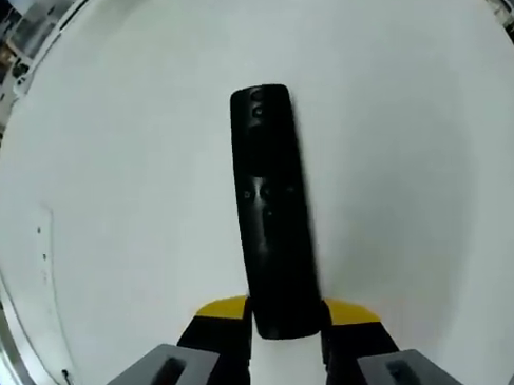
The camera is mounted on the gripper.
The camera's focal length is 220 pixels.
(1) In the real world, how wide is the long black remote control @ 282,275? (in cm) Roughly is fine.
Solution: 3 centimetres
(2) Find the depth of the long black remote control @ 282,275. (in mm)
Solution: 103 millimetres
